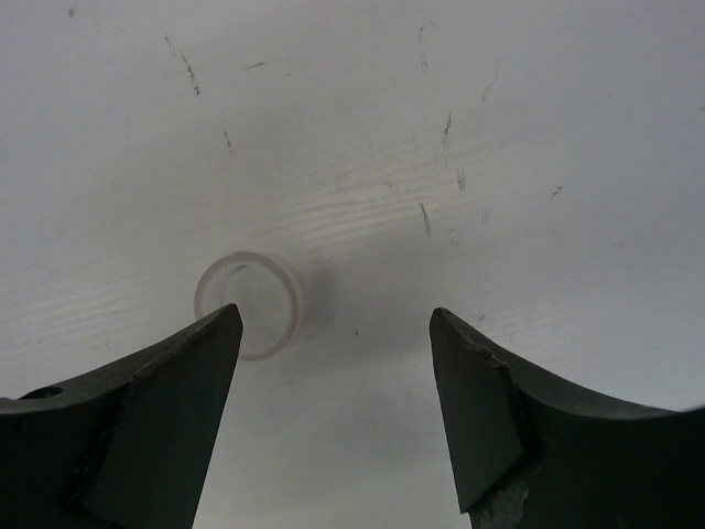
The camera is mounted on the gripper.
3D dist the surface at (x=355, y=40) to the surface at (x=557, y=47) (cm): 9.6
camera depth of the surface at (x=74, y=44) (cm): 21.5
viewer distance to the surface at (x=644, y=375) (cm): 20.8
